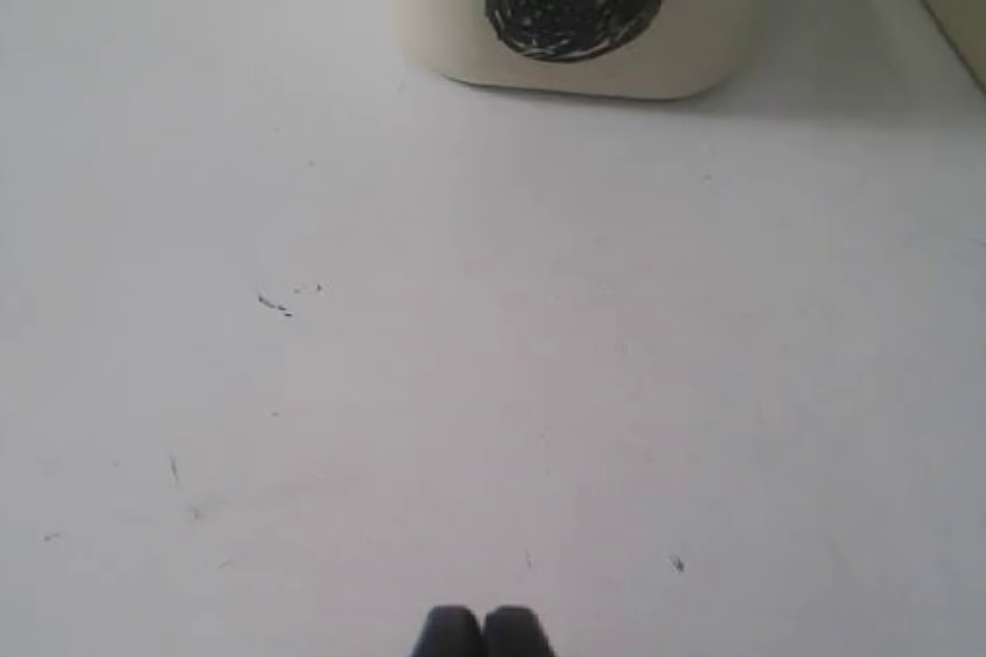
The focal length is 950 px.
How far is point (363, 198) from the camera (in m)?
0.347
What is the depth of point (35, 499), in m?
0.246
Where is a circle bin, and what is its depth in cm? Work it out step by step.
Location: (572, 41)
Edge pixels: (405, 49), (746, 49)
Apparent size = 746 - 405 = 341 px
Actual size ≈ 14.2 cm
Depth = focal length × actual size / apparent size = 950 × 14.2 / 341 = 39.6 cm
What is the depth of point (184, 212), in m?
0.331
